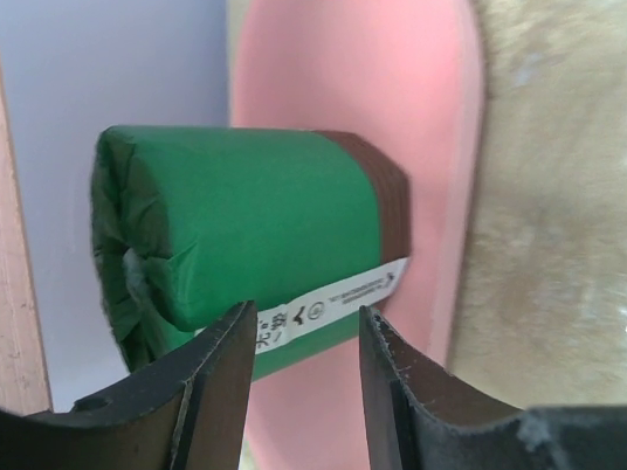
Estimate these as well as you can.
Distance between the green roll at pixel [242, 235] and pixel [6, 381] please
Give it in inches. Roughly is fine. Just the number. 3
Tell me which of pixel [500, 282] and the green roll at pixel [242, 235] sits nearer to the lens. green roll at pixel [242, 235]
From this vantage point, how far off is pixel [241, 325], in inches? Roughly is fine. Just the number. 5
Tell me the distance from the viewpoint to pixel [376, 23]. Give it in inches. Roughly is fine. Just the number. 8
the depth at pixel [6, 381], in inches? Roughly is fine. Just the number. 4
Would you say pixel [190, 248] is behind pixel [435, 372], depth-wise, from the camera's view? Yes
